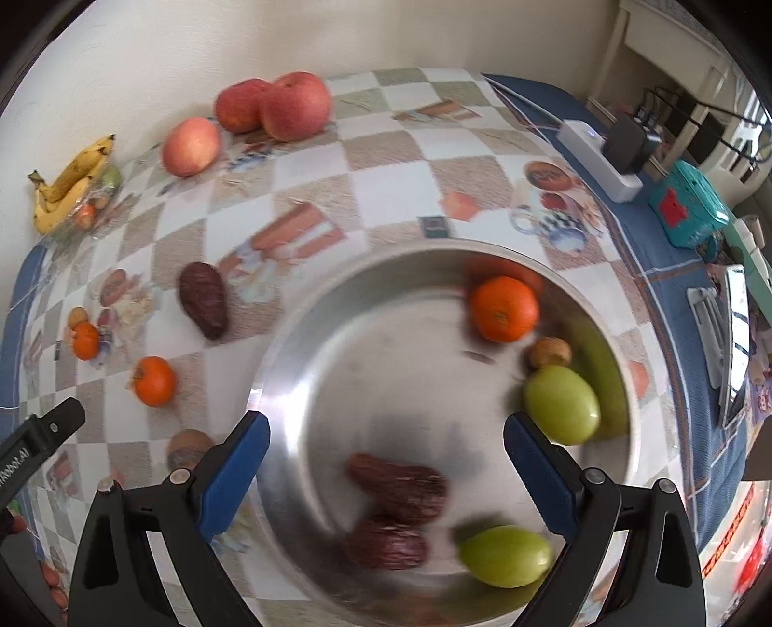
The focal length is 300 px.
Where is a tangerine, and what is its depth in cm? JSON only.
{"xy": [504, 308], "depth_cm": 15.8}
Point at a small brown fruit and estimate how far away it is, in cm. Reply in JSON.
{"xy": [548, 351], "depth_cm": 16.1}
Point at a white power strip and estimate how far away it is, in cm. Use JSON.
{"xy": [600, 159], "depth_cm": 22.1}
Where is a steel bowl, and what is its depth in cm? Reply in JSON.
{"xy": [299, 366], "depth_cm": 16.9}
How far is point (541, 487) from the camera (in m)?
0.075
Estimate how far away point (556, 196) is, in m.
0.217
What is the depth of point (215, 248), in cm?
21.3
